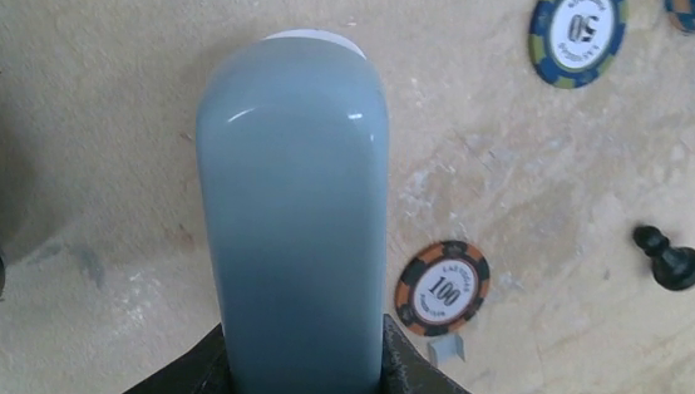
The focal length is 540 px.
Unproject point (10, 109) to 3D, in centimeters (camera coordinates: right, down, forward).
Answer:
(-8.4, -2.2, 13.5)

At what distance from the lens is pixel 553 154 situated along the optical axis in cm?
20.4

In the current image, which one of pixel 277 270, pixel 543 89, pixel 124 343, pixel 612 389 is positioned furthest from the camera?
pixel 612 389

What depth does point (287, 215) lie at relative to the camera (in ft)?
0.253

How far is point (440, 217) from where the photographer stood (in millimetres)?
195

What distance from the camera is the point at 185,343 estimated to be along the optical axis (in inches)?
6.82

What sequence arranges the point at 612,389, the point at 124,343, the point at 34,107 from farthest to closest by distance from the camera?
the point at 612,389 > the point at 124,343 > the point at 34,107

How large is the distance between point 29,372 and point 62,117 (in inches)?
3.08

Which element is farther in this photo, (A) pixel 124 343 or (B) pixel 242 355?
(A) pixel 124 343

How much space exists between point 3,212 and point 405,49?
12.3 cm

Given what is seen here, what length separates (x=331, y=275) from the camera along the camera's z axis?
0.272ft

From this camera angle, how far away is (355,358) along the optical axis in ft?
0.299

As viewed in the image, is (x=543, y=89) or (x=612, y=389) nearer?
(x=543, y=89)

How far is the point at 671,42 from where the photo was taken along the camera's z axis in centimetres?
20.7

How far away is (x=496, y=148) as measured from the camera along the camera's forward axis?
0.635 ft

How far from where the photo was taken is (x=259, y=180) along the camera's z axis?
7.4cm

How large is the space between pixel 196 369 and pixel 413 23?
12.0cm

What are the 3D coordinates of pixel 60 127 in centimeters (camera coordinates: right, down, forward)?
(-7.5, -1.8, 14.1)

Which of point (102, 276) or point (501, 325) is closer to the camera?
point (102, 276)

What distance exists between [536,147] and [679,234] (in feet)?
0.337

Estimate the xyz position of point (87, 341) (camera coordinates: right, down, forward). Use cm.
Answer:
(-8.0, 4.4, 16.1)

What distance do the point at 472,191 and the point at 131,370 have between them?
131mm
